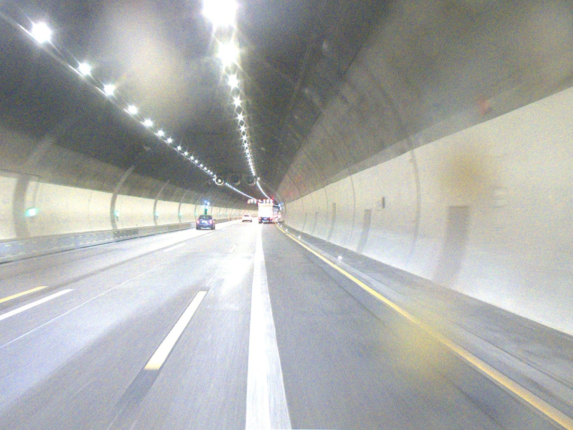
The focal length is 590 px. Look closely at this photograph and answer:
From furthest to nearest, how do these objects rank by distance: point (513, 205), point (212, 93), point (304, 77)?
point (212, 93) > point (304, 77) > point (513, 205)

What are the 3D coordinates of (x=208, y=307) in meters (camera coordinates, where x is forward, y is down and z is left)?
(9.64, 1.44, 1.27)

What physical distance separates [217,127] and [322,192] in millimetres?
14004

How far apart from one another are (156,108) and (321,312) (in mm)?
30264

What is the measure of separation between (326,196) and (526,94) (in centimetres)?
2630

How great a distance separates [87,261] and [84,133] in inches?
719

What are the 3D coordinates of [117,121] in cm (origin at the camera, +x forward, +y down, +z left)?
(3636, -554, 1050)

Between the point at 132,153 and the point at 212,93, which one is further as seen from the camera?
the point at 132,153

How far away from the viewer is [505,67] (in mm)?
9035

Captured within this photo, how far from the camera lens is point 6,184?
29058mm

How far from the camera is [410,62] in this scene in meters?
12.4

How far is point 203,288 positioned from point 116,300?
2259mm

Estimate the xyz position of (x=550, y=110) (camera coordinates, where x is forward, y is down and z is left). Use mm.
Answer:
(8243, -1376, -3653)

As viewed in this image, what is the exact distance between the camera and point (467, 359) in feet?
21.0

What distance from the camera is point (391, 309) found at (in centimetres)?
981

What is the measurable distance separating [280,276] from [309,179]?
1055 inches

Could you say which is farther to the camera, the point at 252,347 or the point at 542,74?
the point at 542,74

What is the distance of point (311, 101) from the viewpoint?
22.9 metres

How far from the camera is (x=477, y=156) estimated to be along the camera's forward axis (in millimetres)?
11085

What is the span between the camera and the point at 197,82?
32.3m

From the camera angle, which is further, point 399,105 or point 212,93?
point 212,93

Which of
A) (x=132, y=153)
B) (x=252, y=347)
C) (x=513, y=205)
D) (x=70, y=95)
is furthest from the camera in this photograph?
(x=132, y=153)

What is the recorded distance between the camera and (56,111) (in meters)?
28.6
